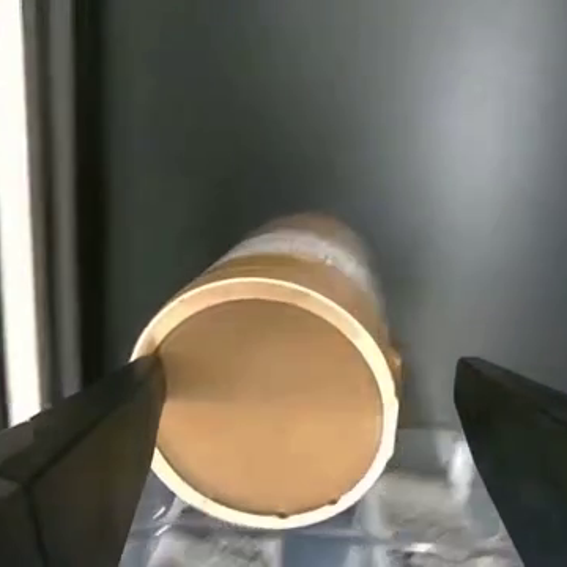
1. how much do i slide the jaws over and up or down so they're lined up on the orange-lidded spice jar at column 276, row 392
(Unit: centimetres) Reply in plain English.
Pointing the fingers straight at the orange-lidded spice jar at column 276, row 392 calls for a shift of 0.8 cm left and 0.0 cm down.
